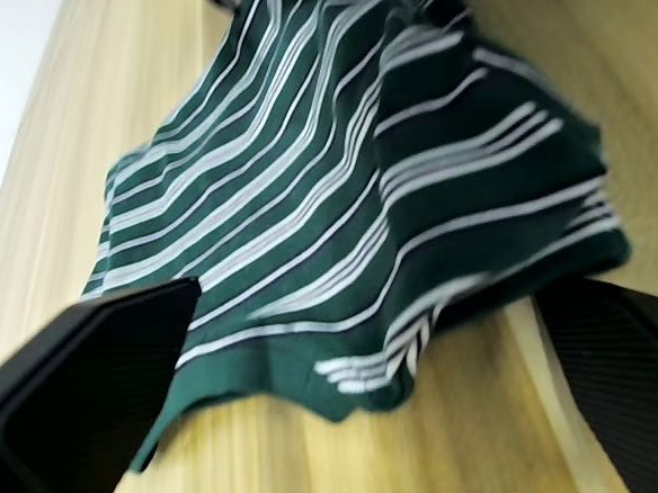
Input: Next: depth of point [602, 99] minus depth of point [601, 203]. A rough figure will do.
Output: 3 cm
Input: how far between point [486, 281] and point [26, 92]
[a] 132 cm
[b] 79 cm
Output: [b]
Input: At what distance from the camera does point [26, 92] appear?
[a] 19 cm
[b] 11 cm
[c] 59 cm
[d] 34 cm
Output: [c]
